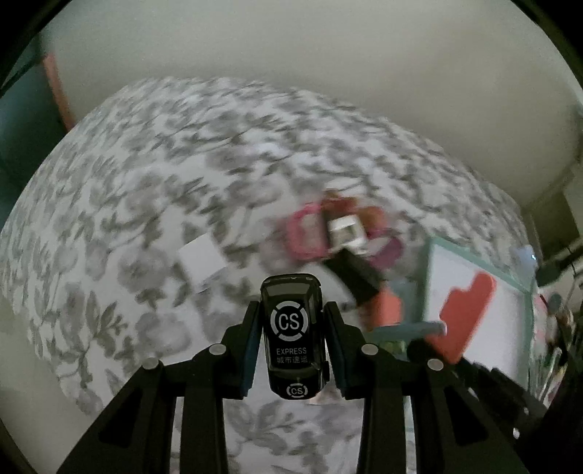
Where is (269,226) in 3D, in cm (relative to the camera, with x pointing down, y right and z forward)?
(-2.7, -2.3, 24.9)

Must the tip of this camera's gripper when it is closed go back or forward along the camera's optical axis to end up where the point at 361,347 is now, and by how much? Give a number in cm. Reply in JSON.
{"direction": "back", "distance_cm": 5.1}

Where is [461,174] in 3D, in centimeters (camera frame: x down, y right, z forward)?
(-16.4, 36.5, 35.6)

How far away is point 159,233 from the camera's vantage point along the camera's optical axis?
22.9 cm

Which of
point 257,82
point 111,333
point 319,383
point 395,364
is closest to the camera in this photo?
point 395,364

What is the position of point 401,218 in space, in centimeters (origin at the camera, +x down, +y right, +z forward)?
(-4.3, 15.1, 27.6)

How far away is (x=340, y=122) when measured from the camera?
357 mm

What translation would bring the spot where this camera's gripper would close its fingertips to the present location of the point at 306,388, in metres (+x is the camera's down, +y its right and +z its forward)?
(0.037, 0.008, -0.029)

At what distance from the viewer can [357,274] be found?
0.607 ft

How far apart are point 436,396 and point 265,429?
178 mm

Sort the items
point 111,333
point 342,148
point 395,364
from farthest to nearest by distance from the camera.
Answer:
point 342,148, point 111,333, point 395,364

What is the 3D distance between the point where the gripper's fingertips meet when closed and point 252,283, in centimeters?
9.7

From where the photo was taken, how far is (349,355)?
0.258ft

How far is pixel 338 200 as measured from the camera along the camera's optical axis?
241 millimetres

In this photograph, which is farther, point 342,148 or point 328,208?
point 342,148

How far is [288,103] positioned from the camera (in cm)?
36.8

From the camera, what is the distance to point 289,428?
16.2cm

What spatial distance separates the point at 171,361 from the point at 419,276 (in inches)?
11.54

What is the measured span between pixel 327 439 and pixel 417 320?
6.27 inches

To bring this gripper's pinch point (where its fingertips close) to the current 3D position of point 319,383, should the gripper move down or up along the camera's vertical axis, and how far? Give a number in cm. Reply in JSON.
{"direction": "down", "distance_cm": 3.4}

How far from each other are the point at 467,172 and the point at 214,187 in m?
0.512

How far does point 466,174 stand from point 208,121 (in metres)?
0.537

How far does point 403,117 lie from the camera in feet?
1.303

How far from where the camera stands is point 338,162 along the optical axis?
0.304 meters

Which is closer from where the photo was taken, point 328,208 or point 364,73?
point 328,208

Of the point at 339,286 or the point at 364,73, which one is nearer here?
the point at 339,286

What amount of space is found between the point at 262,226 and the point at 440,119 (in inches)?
18.72
